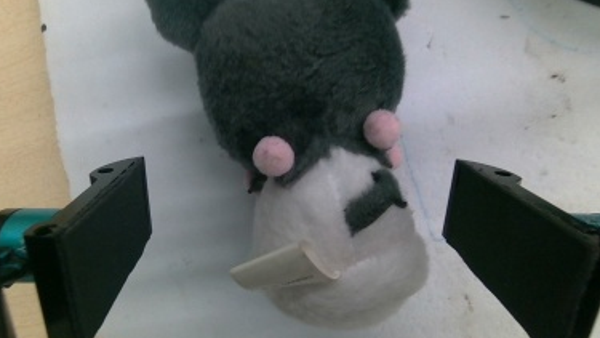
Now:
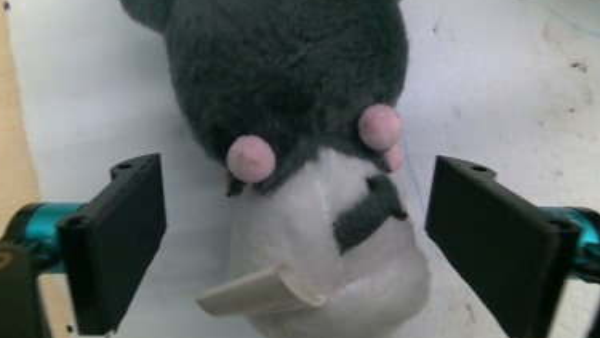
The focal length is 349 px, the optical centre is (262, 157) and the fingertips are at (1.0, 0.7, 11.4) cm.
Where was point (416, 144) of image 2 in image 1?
[415, 148]
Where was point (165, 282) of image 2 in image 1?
[184, 278]
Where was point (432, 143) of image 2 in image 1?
[429, 147]
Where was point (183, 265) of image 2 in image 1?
[201, 260]
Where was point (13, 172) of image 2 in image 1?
[42, 178]
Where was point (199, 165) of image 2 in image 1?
[219, 168]
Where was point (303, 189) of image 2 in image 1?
[318, 181]
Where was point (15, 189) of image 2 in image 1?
[43, 194]
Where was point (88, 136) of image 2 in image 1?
[116, 144]
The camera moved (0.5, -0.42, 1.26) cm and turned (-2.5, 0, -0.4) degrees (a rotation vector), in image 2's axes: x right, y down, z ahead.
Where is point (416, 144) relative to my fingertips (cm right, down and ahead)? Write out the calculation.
Match in image 1: (415, 148)
Lens distortion: small
Without the rotation = (415, 148) rotated by (2.5, 0, 0.4) degrees = (415, 134)
Parallax in y = 134 - 144 = -10 px
Pixels from centre = 134 - 157 = -23 px
Depth = (focal length × move down - pixels from centre × move ahead) / parallax = (349 × (-0.42) - (-23) × 1.26) / (-10) = (-146.58 - (-28.98)) / (-10) = -117.6 / (-10) = 11.8 cm
Right of the camera = (x - centre x) × depth / focal length = (416 - 262) × 11.8 / 349 = 5.2 cm
Down from the camera = (y - centre y) × depth / focal length = (144 - 157) × 11.8 / 349 = -0.4 cm
From the fingertips = (right, down, depth) - fingertips = (5.2, -0.4, 11.8) - (1.0, 0.7, 11.4) = (4.2, -1.1, 0.4) cm
Would the fingertips close on that exact spot? maybe
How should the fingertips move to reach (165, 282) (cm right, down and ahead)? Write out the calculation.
Match in image 1: (184, 278)
Lens distortion: small
Without the rotation = (184, 278) rotated by (2.5, 0, 0.4) degrees = (184, 261)
Parallax in y = 261 - 282 = -21 px
Pixels from centre = 261 - 157 = 104 px
Depth = (focal length × move down - pixels from centre × move ahead) / parallax = (349 × (-0.42) - 104 × 1.26) / (-21) = (-146.58 - 131.04) / (-21) = -277.62 / (-21) = 13.2 cm
Right of the camera = (x - centre x) × depth / focal length = (165 - 262) × 13.2 / 349 = -3.7 cm
Down from the camera = (y - centre y) × depth / focal length = (282 - 157) × 13.2 / 349 = 4.7 cm
From the fingertips = (right, down, depth) - fingertips = (-3.7, 4.7, 13.2) - (1.0, 0.7, 11.4) = (-4.7, 4.0, 1.8) cm
Would the fingertips close on that exact spot? no
